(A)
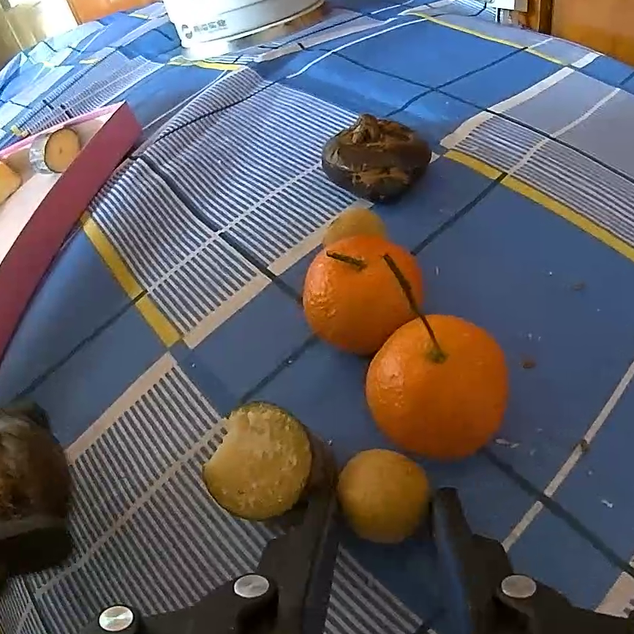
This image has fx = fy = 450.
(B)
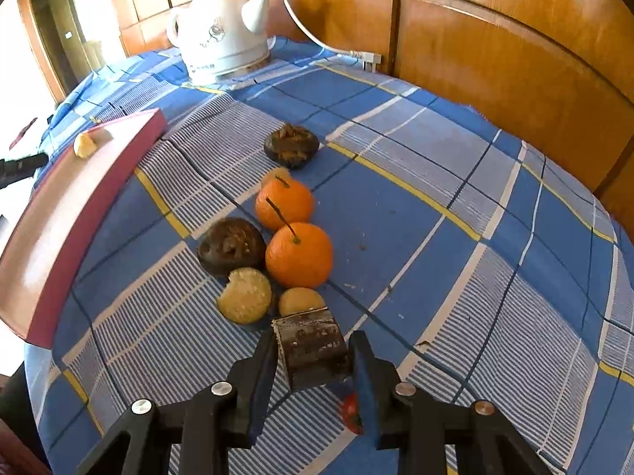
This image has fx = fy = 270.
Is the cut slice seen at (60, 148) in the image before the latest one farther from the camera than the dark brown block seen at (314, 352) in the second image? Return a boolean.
true
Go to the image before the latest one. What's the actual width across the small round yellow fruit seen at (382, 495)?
25 mm
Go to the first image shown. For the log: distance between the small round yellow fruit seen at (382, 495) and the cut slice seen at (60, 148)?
328 mm
